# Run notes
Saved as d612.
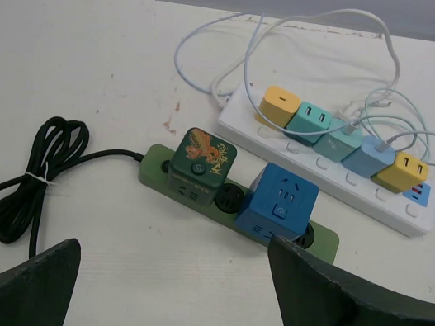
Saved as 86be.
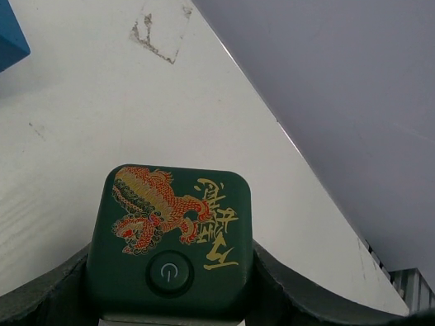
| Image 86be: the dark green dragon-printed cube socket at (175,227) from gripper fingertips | 0.041 m |
